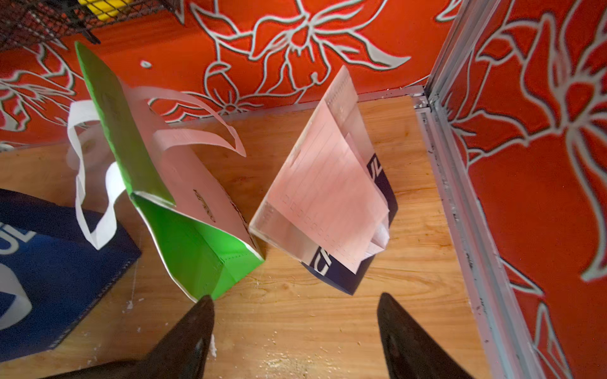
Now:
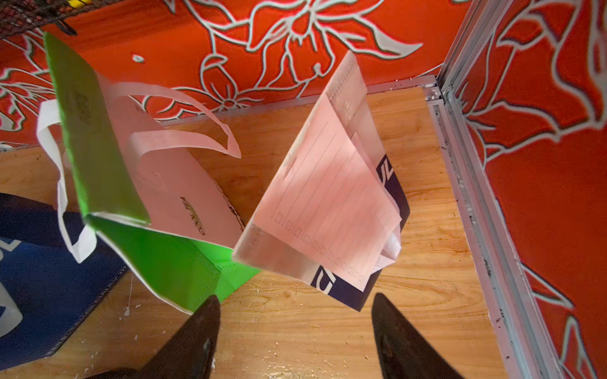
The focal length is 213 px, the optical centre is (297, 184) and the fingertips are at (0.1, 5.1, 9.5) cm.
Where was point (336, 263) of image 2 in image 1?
[332, 245]
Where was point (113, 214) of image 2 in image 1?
[150, 194]
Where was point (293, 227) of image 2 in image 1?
[297, 208]
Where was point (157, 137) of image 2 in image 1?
[177, 134]
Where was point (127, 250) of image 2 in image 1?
[155, 228]
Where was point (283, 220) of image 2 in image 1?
[289, 202]
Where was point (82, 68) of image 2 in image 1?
[107, 72]
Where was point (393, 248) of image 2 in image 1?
[382, 237]
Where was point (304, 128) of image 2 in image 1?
[307, 126]
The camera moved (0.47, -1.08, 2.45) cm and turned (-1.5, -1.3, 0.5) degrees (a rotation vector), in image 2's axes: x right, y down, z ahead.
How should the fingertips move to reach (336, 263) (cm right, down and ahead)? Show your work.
Match in image 1: (332, 245)
Lens distortion: small
With the camera's turn undone = (332, 245) rotated by (1.5, 1.3, -0.5) degrees = (337, 239)
Shift in y = 239 - 263 = -24 px
Pixels from centre = 239 - 184 = 55 px
Depth = (focal length * move down - pixels from centre * move ahead) / shift = (213 * (-1.08) - 55 * 2.45) / (-24) = (-230.04 - 134.75) / (-24) = -364.79 / (-24) = 15.2 cm
Right of the camera ≈ 2.8 cm
Down from the camera ≈ 5.3 cm
From the fingertips = (right, down, depth) - fingertips = (2.8, 5.3, 15.2) - (0.1, 5.1, 9.5) = (2.7, 0.2, 5.7) cm
Between the fingers? no
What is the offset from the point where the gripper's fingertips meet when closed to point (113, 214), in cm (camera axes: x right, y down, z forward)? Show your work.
Match in image 1: (150, 194)
Lens distortion: small
With the camera's turn undone = (150, 194) rotated by (1.5, 1.3, -0.5) degrees = (157, 190)
Shift in x = 157 - 113 = 44 px
Pixels from centre = 157 - 297 = -140 px
Depth = (focal length * move right - pixels from centre * move ahead) / shift = (213 * 0.47 - (-140) * 2.45) / 44 = (100.11 - (-343)) / 44 = 443.11 / 44 = 10.1 cm
Right of the camera = (x - centre x) * depth / focal length = (113 - 297) * 10.1 / 213 = -8.7 cm
Down from the camera = (y - centre y) * depth / focal length = (214 - 184) * 10.1 / 213 = 1.4 cm
From the fingertips = (right, down, depth) - fingertips = (-8.7, 1.4, 10.1) - (0.1, 5.1, 9.5) = (-8.8, -3.7, 0.6) cm
Between the fingers? no
